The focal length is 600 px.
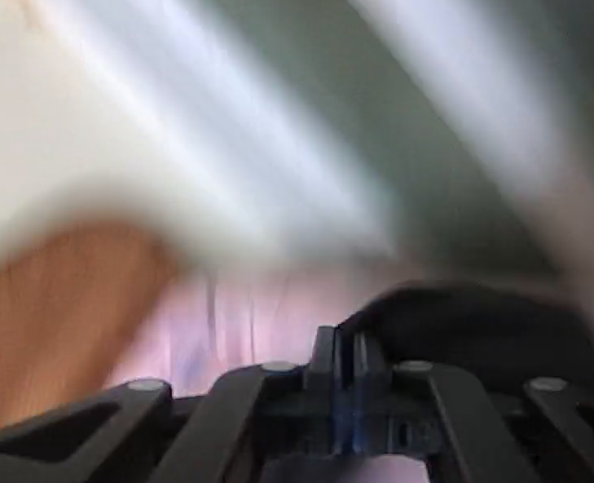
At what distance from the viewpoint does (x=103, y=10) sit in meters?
0.400

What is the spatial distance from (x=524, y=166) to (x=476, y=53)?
5.7cm

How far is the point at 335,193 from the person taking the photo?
1.522 ft

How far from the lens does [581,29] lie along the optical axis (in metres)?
0.192

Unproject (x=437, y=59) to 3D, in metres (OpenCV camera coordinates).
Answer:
(0.054, -0.069, 0.218)

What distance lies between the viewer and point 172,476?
2.55 inches

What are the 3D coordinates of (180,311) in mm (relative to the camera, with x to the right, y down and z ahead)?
(-76, 46, 386)

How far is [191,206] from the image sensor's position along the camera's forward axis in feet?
1.576

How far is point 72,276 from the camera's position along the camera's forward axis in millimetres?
418

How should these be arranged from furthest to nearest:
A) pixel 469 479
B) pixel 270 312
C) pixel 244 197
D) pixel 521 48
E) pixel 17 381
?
pixel 244 197 > pixel 17 381 > pixel 270 312 > pixel 521 48 > pixel 469 479

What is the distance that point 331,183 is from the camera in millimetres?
457

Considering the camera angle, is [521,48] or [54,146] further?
[54,146]

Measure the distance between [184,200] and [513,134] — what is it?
0.309m

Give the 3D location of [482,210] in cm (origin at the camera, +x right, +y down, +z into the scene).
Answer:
(12.3, -2.0, 38.5)

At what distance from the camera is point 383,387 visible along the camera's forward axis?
96 mm

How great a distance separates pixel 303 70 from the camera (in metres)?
0.383

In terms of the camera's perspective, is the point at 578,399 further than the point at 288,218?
No

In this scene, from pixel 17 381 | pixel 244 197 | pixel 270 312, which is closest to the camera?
pixel 270 312

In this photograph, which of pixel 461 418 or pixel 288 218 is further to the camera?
pixel 288 218

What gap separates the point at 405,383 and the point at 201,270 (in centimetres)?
39.7

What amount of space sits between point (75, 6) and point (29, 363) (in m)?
0.258

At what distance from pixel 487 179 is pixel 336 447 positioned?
0.971 feet

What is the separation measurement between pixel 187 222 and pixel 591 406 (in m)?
0.425
